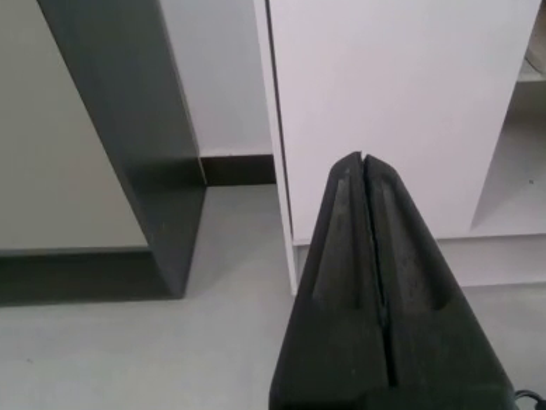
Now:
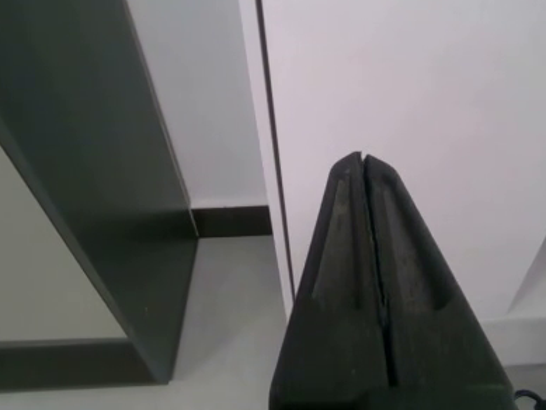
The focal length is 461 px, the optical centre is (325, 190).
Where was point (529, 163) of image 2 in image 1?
[474, 76]
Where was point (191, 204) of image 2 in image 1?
[200, 152]
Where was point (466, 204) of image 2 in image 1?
[427, 114]
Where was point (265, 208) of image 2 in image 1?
[270, 157]
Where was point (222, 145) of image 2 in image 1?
[229, 97]
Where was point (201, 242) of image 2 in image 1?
[209, 190]
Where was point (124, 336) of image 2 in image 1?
[146, 246]
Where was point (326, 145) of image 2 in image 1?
[312, 57]
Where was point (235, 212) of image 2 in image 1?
[241, 161]
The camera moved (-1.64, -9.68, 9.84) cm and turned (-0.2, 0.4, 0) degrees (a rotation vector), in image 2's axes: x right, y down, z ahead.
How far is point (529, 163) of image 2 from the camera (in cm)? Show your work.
Same point in image 1: (474, 76)
Lens distortion: small
Without the rotation = (474, 76) rotated by (0.2, -0.4, 0) degrees = (471, 75)
Shift in y = 75 - 163 = -88 px
Pixels from centre = 75 - 190 = -115 px
Depth = (focal length * move down - pixels from centre * move ahead) / shift = (461 * (-9.68) - (-115) * 9.84) / (-88) = (-4462.48 - (-1131.6)) / (-88) = -3330.88 / (-88) = 37.9 cm
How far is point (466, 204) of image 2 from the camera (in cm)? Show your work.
Same point in image 1: (427, 114)
Lens distortion: small
Without the rotation = (427, 114) rotated by (0.2, -0.4, 0) degrees = (424, 112)
Shift in y = 112 - 204 = -92 px
Pixels from centre = 112 - 190 = -78 px
Depth = (focal length * move down - pixels from centre * move ahead) / shift = (461 * (-9.68) - (-78) * 9.84) / (-92) = (-4462.48 - (-767.52)) / (-92) = -3694.96 / (-92) = 40.2 cm
